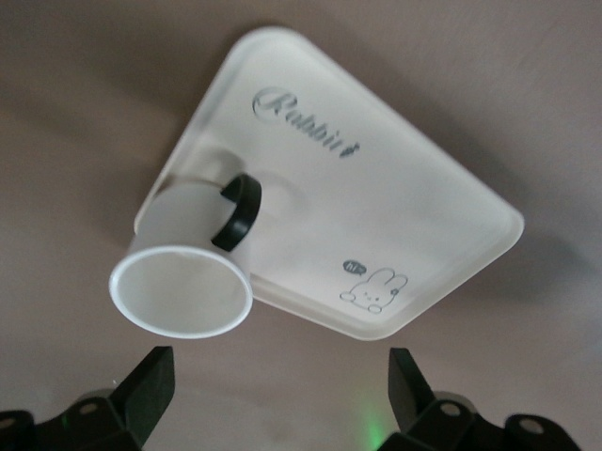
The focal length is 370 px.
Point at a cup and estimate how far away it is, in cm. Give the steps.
Location: (181, 286)
Edge pixels: (177, 337), (190, 182)
Size in the image = sqrt((190 - 177)^2 + (337 - 182)^2) = 156 px
Actual size ≈ 11.9 cm
Depth = focal length * actual size / size in the image = 370 * 11.9 / 156 = 28.2 cm
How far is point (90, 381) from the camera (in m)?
0.464
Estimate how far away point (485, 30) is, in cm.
24.0
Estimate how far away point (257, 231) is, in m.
0.330
